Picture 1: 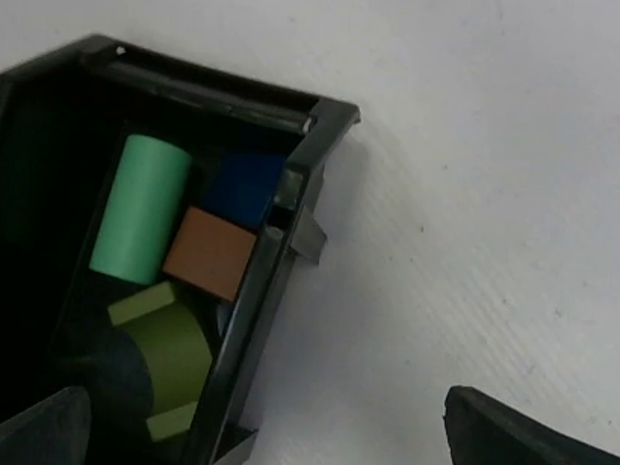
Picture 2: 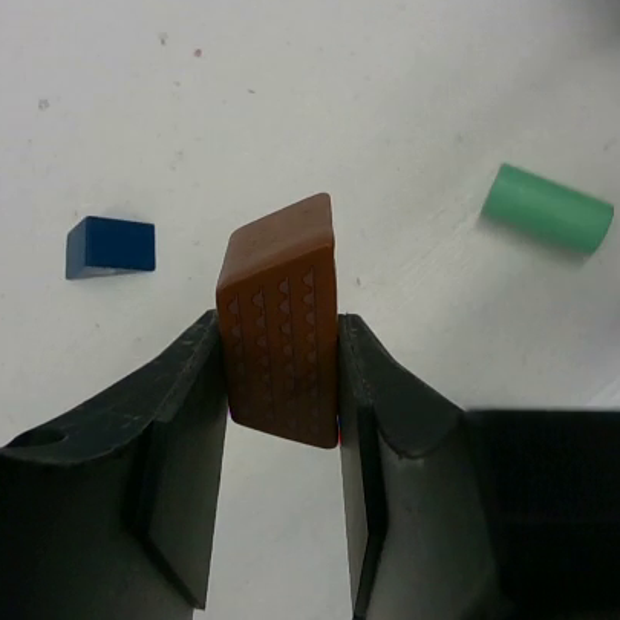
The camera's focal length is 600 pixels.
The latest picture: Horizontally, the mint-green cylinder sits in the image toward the right.
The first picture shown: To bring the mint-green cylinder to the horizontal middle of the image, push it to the right.
